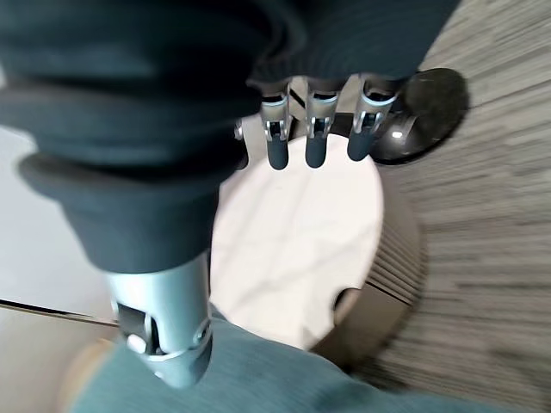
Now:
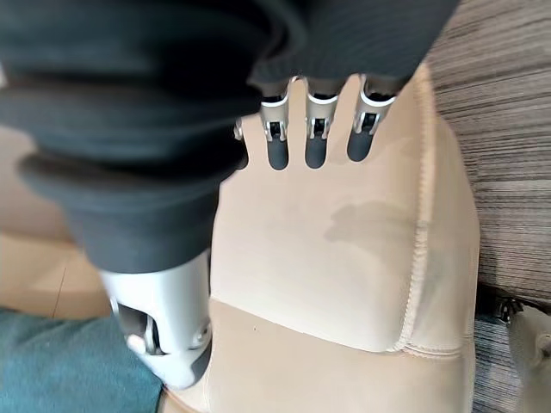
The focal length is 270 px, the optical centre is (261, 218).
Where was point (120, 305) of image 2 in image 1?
on the gripper
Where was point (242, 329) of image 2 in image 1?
out of view
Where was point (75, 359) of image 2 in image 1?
out of view
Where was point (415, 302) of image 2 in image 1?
out of view
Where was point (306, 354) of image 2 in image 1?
out of view
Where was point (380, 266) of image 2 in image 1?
out of view
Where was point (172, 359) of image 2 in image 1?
on the gripper
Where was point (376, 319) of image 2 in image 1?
out of view
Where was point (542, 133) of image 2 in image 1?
out of view
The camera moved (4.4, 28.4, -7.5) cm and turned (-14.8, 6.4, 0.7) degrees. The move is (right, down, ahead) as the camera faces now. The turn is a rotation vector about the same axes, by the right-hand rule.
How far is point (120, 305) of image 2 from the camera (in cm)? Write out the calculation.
In image 1: it moves with the camera, so can't triangulate
Depth by eye ≈ 6.5 cm
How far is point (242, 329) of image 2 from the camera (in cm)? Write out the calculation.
In image 1: out of view, so can't triangulate
Depth by eye ≈ 38.0 cm
